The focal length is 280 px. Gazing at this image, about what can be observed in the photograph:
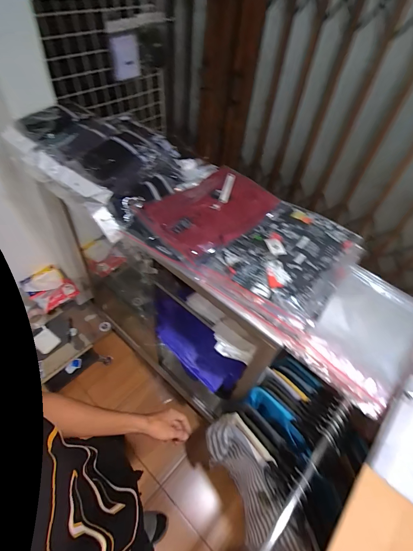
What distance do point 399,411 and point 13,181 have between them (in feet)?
4.740

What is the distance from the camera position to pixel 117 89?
123.0 cm

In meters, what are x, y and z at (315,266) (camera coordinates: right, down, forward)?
(0.272, -0.022, 0.701)

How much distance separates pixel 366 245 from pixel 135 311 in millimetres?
1481

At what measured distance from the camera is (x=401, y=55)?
1194mm

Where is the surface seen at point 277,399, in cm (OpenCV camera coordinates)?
(22.6, 39.5, 89.4)

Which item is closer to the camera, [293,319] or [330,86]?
[293,319]

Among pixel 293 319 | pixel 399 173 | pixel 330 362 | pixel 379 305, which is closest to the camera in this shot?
pixel 293 319

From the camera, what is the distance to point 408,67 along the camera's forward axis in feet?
3.943

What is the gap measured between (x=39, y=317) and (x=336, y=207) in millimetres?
1769

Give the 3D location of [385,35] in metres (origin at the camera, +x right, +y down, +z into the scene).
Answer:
(0.780, -1.042, 1.220)

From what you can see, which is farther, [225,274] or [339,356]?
[339,356]

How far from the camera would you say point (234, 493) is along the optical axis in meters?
1.261

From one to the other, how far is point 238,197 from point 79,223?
32.56 inches

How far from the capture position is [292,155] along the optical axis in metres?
1.781

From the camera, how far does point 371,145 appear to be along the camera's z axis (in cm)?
147.6

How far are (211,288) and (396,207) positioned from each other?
1.405m

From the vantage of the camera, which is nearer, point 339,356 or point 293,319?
point 293,319

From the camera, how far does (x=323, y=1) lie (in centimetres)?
128.8

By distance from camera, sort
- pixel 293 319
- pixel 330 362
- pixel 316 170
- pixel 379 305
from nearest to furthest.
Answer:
pixel 293 319 < pixel 330 362 < pixel 379 305 < pixel 316 170

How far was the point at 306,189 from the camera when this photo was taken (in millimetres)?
1805

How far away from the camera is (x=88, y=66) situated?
3.611 ft

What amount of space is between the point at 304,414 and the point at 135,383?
1049mm
